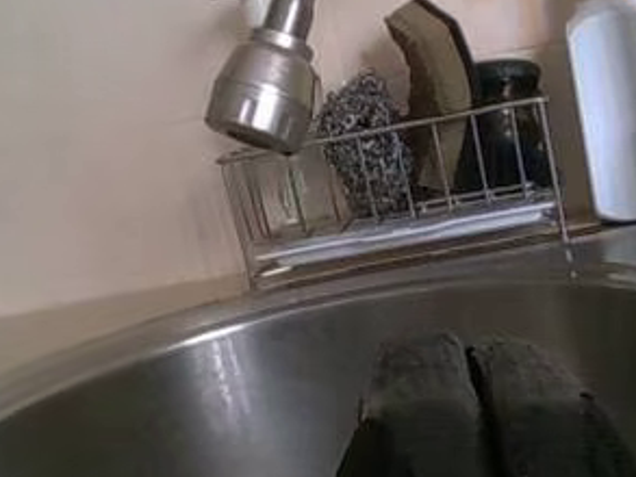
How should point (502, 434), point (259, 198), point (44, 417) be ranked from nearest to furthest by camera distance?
point (502, 434), point (44, 417), point (259, 198)

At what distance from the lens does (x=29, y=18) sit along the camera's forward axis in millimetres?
620

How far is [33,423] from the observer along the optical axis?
17.79 inches

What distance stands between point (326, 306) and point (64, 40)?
268mm

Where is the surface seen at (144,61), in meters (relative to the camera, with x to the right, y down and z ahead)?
(-0.115, -0.118, 0.608)

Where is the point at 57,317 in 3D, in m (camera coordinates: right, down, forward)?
(-0.178, 0.055, 0.625)

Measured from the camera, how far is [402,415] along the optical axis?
76mm

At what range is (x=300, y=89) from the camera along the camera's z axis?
0.344 m

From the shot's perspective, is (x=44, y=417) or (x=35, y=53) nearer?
(x=44, y=417)

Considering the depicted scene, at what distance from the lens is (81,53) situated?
2.022ft

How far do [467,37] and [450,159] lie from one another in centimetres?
9.5

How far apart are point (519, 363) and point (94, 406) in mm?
416

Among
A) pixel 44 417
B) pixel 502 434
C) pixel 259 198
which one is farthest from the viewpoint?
pixel 259 198

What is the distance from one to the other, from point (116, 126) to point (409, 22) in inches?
9.01

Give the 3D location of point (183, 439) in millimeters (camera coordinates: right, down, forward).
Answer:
(-73, 110, 488)

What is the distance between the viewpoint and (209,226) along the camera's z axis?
0.622 metres

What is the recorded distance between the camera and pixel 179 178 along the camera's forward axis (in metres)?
0.620

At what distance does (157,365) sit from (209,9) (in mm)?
240

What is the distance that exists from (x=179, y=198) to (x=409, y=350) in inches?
21.43

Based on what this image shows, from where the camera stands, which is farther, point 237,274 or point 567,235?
point 237,274

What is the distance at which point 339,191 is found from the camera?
0.545 metres

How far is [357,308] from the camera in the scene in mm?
505
